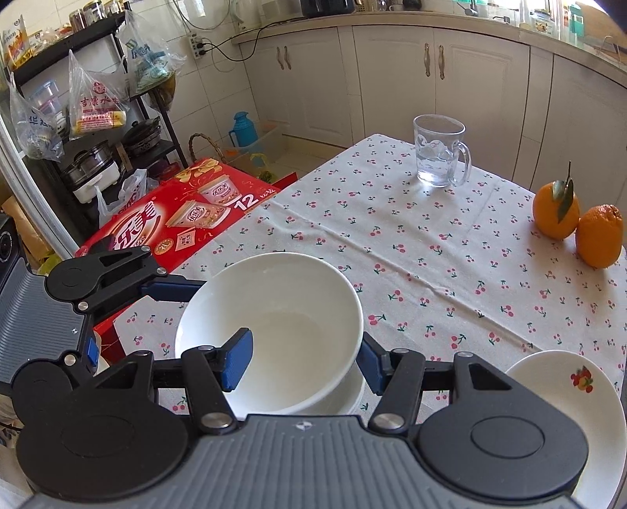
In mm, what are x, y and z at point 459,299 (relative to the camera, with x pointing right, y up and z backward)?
(165, -32, -278)

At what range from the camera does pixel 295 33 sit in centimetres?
111.2

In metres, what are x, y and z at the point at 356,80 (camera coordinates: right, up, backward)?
(0.244, 0.869, -1.128)

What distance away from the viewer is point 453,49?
72.2 centimetres

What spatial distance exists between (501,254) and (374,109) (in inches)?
44.60

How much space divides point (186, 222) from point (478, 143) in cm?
108.1

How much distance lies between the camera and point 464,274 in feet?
0.975

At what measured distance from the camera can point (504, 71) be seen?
646 millimetres

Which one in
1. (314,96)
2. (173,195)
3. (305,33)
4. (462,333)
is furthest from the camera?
(314,96)

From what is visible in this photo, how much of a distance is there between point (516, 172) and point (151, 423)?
126.1 cm

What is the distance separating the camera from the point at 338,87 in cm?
122.3

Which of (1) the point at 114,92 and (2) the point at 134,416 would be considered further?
(1) the point at 114,92

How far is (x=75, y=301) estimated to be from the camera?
143 mm

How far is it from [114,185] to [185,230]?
34.40 inches

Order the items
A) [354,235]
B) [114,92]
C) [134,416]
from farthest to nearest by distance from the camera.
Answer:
[114,92] → [354,235] → [134,416]

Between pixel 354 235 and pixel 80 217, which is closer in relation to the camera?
pixel 354 235

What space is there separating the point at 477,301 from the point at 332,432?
284mm

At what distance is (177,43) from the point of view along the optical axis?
3.726ft

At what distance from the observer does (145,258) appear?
195 mm

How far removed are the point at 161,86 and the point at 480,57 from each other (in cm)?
126.9

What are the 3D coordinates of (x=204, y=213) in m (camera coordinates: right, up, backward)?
(-0.184, 0.101, -0.512)

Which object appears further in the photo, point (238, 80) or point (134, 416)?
point (238, 80)

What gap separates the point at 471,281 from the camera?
0.290m
